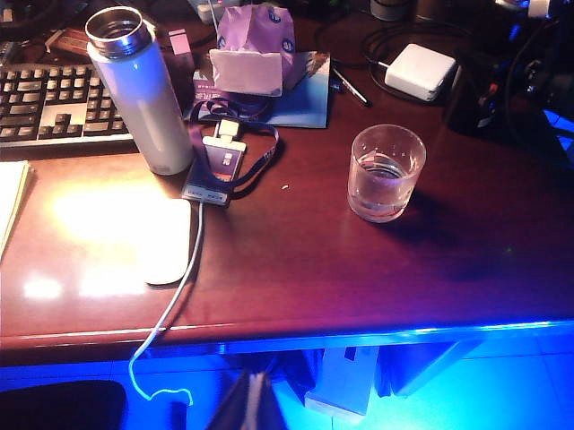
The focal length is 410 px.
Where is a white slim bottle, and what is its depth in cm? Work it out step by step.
Position in the image: (138, 98)
Edge pixels: (112, 100), (172, 81)
Size in pixels = √((172 - 112)² + (100 - 81)²) = 63 px
True size ≈ 6.6 cm
Distance = focal length · true size / size in pixels = 410 · 6.6 / 63 = 43.0 cm
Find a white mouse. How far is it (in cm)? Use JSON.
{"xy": [167, 241], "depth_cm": 48.3}
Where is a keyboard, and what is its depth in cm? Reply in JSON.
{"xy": [54, 104], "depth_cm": 57.9}
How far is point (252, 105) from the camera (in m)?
0.586
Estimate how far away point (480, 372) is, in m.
1.278
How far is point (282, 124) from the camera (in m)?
0.579
